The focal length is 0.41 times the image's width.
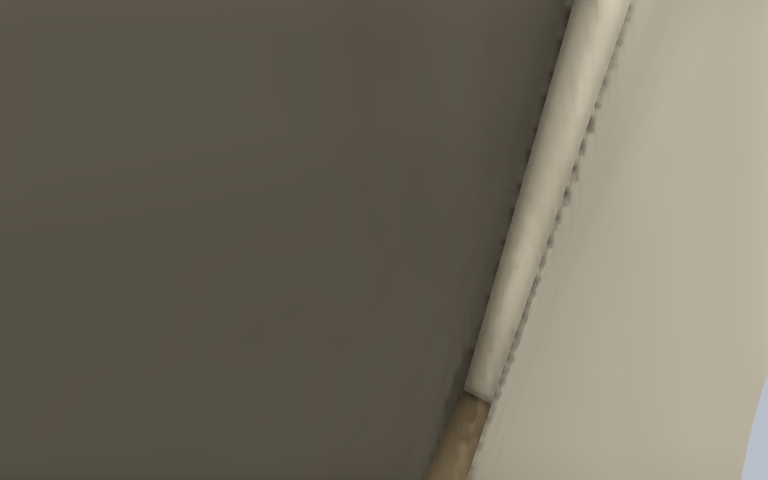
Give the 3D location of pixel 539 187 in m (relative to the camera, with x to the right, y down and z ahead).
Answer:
(0.391, -0.132, 0.836)

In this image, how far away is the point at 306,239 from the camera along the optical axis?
0.15 metres

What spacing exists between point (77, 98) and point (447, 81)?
214 mm

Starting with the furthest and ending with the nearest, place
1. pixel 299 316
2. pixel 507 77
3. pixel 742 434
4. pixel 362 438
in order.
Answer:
pixel 507 77, pixel 362 438, pixel 299 316, pixel 742 434

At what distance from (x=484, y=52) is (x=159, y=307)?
0.991ft

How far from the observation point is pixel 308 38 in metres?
0.12

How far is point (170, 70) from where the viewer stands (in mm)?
82

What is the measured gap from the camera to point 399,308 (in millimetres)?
290

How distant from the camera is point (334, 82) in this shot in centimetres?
13.4

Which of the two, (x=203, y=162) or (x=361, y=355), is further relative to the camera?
(x=361, y=355)

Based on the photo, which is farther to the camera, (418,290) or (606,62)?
(606,62)

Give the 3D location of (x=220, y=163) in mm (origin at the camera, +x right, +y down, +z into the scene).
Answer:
(-49, -23, 101)

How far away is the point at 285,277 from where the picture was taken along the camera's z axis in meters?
0.14

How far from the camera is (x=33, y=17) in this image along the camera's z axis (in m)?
0.06

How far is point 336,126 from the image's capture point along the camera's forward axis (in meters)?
0.14

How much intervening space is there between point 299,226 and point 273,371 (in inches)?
2.78

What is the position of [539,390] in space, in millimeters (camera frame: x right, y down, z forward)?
(34, 33, 73)

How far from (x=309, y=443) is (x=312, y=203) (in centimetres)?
16.2

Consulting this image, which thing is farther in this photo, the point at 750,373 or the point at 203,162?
the point at 203,162

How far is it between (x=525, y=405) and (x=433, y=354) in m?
0.42

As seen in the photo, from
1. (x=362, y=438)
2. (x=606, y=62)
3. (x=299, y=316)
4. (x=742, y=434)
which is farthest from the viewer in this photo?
(x=606, y=62)

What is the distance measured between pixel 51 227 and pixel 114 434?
0.07 meters

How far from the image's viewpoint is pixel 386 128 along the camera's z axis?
0.18 meters
